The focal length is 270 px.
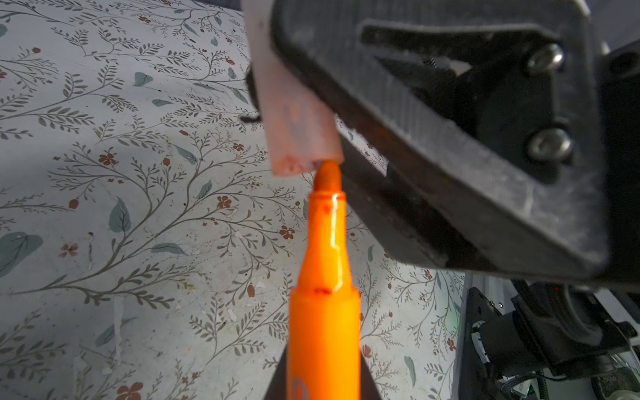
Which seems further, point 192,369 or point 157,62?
point 157,62

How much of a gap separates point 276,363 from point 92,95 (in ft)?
0.990

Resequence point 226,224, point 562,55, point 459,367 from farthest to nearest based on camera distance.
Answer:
point 226,224 → point 459,367 → point 562,55

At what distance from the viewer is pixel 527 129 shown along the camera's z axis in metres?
0.062

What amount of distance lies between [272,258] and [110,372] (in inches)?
5.60

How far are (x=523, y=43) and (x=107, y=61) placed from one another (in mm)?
399

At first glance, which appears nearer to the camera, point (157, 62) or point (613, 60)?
point (613, 60)

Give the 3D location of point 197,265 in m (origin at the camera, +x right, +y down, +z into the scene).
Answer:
(-0.105, 0.052, 0.230)

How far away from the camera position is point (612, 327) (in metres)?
0.254

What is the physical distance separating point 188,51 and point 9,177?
0.954 feet

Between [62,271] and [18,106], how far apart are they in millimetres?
152

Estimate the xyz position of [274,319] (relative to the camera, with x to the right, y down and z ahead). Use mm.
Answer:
(-41, 100, 239)

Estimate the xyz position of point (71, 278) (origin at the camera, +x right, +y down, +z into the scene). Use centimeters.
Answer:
(-16.7, 4.9, 17.9)

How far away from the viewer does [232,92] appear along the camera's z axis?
1.335ft

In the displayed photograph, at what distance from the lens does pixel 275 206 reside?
12.55 inches

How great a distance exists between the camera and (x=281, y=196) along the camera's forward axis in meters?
0.335

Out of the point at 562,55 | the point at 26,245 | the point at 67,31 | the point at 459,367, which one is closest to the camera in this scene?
the point at 562,55

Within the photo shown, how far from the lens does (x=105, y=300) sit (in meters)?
0.183

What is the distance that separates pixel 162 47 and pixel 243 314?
0.369 metres

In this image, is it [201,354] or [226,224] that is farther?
[226,224]

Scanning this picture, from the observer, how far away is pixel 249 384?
0.657 feet

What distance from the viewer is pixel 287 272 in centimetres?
27.5

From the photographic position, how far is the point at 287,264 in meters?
0.281
